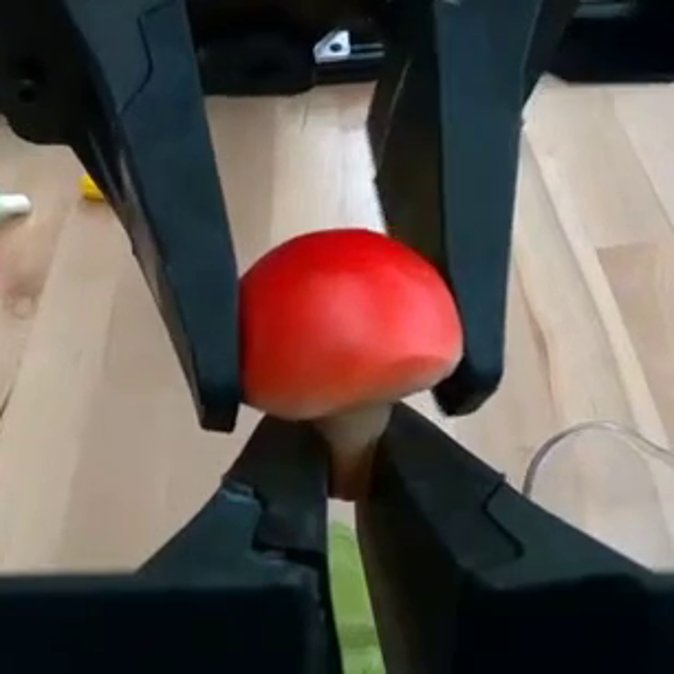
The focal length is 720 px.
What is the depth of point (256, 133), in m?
0.546
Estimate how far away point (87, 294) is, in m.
0.452
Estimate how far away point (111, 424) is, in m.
0.381
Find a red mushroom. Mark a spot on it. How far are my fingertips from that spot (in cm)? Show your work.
Where the fingertips would meet: at (331, 430), depth ≈ 10.9 cm
Red mushroom: at (353, 329), depth ≈ 8.0 cm
Ahead = object depth − fingertip depth = 8.0 − 10.9 = -2.9 cm
Right of the fingertips ≈ 0.0 cm
Down from the fingertips ≈ -1.6 cm
Total distance = √(ahead² + right² + down²) = √((-2.9)² + 0.0² + (-1.6)²) = 3.3 cm
